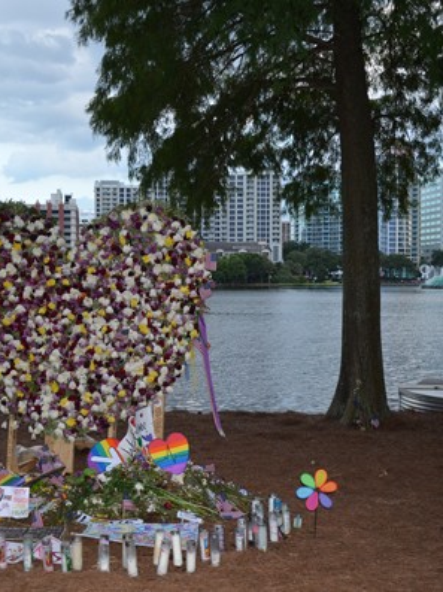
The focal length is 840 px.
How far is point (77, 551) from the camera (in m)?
5.20
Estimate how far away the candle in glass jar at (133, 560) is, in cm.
510.2
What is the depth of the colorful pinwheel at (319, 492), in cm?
565.6
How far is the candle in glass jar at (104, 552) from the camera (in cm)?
514.8
